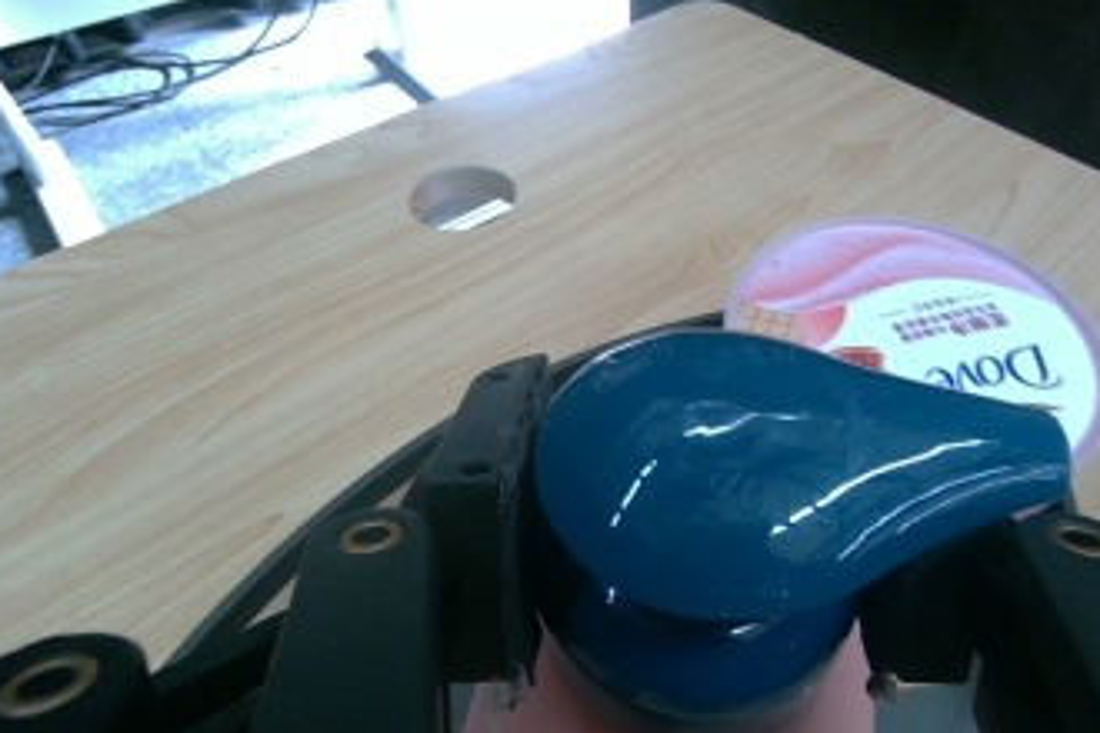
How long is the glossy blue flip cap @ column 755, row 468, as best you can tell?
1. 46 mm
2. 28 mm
1.
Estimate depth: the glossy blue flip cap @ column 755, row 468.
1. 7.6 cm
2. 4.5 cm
1.
